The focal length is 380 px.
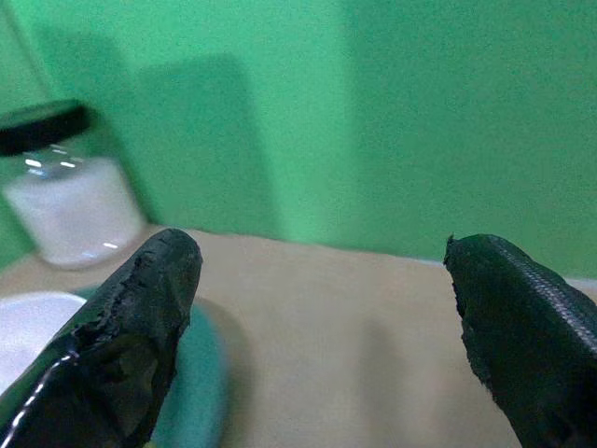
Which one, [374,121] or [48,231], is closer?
[374,121]

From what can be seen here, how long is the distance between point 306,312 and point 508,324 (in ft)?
0.72

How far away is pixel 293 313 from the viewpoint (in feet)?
0.94

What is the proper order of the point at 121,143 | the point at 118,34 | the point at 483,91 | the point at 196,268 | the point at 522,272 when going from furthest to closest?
the point at 121,143, the point at 118,34, the point at 483,91, the point at 196,268, the point at 522,272

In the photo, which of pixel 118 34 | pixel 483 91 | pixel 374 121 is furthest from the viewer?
pixel 118 34

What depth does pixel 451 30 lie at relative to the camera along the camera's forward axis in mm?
213

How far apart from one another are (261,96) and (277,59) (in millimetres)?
33

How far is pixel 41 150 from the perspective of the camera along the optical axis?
0.34m

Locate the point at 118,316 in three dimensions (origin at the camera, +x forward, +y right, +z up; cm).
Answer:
(6.5, -3.1, -1.6)

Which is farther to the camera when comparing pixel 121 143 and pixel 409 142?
pixel 121 143

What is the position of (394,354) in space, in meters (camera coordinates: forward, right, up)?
(0.241, 0.062, -0.085)

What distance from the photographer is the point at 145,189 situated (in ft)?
1.42

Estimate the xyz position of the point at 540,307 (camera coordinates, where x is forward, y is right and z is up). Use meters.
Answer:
(0.066, 0.043, -0.015)

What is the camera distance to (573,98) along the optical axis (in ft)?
0.67

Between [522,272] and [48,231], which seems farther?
[48,231]

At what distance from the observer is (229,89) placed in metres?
0.31

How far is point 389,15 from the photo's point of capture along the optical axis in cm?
22.5

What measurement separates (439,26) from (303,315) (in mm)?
209

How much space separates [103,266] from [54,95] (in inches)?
7.98

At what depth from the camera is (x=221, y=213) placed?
39.1 cm

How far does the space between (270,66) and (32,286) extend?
32.8cm

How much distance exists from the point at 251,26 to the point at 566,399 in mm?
279

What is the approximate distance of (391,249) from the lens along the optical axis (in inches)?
12.45
